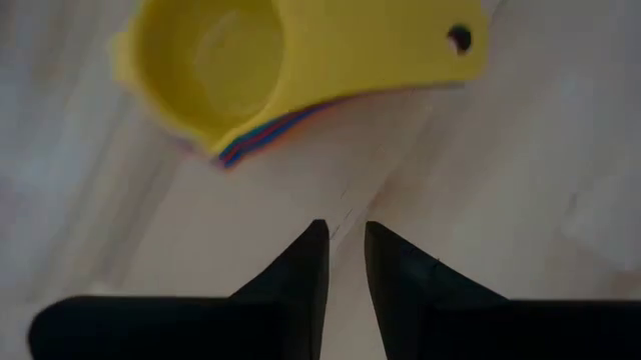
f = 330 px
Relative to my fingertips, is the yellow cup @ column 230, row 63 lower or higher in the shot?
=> higher
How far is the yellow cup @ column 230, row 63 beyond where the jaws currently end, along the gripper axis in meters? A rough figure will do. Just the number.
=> 0.05
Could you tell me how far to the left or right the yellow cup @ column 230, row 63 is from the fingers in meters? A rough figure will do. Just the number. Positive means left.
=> 0.05
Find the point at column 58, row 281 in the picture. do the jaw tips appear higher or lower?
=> higher
